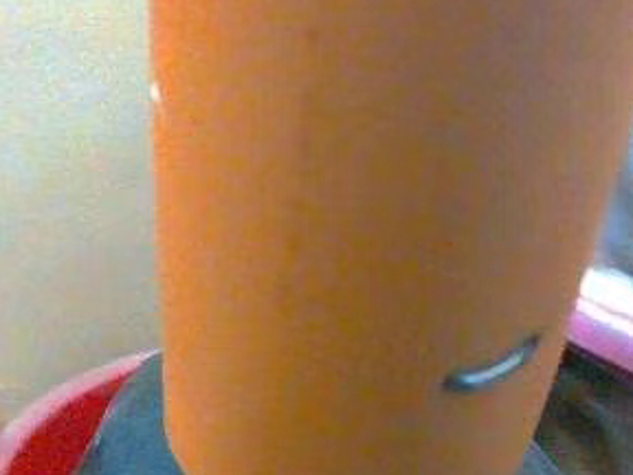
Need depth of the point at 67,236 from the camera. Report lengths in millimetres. 865 millimetres
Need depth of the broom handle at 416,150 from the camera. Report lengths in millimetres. 51 millimetres
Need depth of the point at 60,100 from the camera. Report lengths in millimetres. 807 millimetres
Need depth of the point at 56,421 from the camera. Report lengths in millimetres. 812 millimetres
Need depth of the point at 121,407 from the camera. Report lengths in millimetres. 74 millimetres
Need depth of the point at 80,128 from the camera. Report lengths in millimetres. 832 millimetres
